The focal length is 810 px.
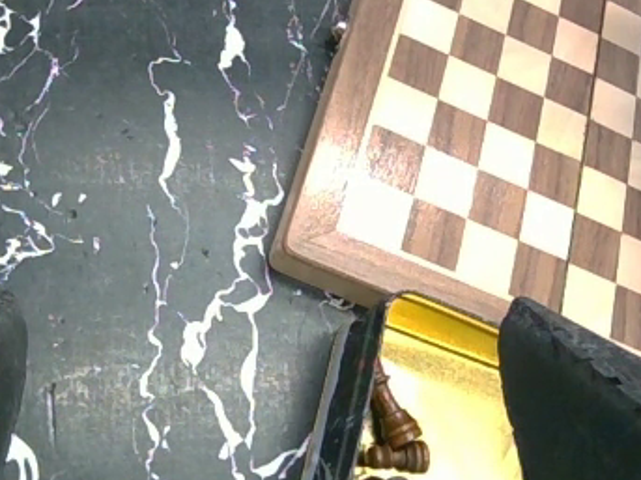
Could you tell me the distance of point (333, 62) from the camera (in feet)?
1.394

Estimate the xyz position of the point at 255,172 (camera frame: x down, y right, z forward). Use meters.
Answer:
(-0.034, -0.034, 0.405)

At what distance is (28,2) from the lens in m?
0.395

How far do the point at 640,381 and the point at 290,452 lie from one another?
0.277 m

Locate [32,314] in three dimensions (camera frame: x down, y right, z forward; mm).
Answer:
(32, -125, 345)

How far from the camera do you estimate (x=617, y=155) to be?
457 mm

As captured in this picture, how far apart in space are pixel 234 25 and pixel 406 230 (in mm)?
146

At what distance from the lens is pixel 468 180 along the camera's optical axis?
416 mm

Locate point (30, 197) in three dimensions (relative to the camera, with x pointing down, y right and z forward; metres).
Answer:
(-0.020, -0.133, 0.362)

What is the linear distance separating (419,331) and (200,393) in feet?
0.355

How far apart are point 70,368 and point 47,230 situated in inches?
2.51

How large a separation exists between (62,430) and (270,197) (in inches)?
5.82

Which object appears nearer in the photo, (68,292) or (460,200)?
(68,292)

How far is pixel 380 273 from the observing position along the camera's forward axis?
381 mm

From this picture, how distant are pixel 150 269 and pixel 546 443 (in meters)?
0.270

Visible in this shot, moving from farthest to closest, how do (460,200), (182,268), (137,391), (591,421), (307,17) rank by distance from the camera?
(307,17), (460,200), (182,268), (137,391), (591,421)

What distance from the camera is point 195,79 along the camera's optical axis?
1.352 ft

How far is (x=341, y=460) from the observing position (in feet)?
1.065

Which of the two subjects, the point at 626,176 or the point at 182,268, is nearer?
the point at 182,268

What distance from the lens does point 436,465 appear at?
38.2cm

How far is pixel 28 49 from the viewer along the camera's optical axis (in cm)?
38.6

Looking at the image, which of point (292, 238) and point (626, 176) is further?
point (626, 176)

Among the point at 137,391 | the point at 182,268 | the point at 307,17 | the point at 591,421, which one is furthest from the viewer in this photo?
the point at 307,17
